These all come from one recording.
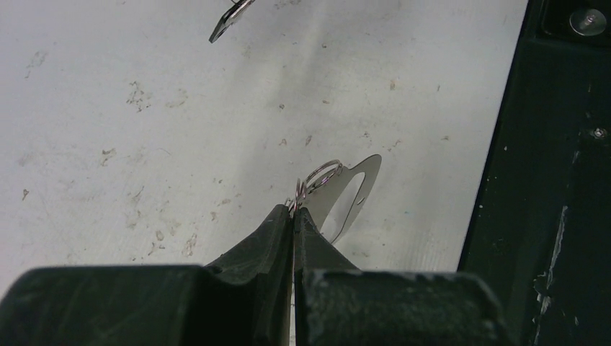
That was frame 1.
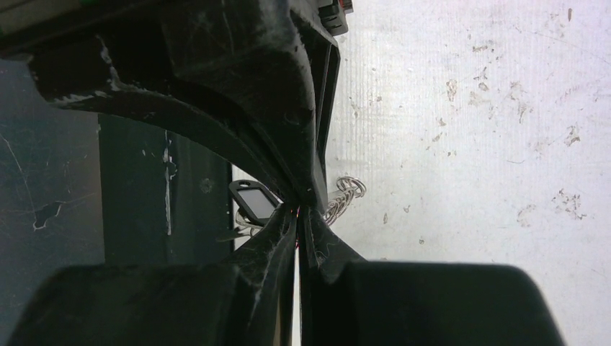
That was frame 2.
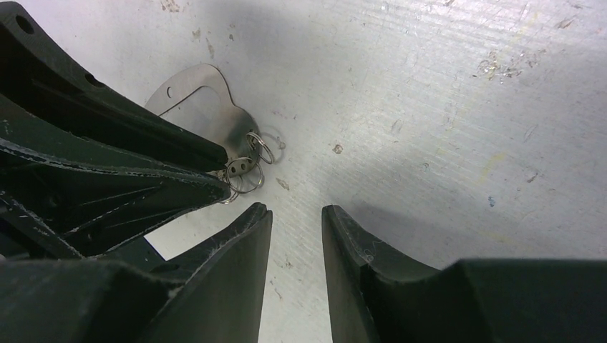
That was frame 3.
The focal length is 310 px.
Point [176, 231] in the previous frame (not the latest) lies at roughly 325 millimetres from the camera.
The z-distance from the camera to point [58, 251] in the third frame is 140 millimetres.
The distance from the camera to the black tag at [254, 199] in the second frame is 172 millimetres.
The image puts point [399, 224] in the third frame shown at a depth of 148 millimetres.
